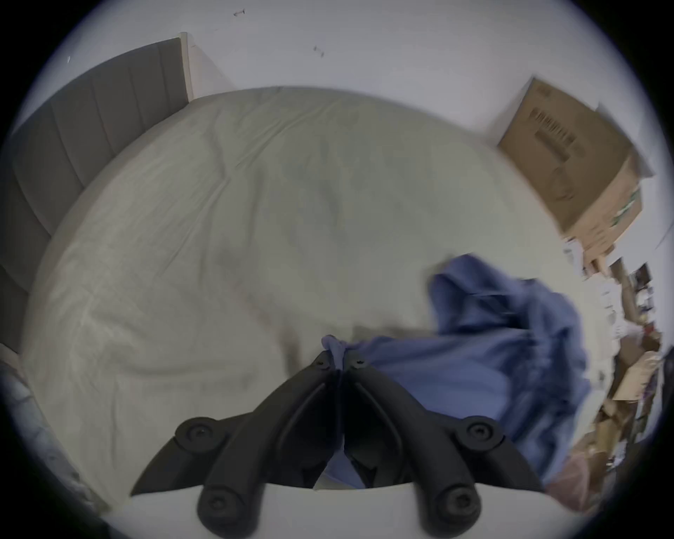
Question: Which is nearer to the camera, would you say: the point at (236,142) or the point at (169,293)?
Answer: the point at (169,293)

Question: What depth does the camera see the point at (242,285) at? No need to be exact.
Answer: 13 cm

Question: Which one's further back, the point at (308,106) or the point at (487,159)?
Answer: the point at (487,159)

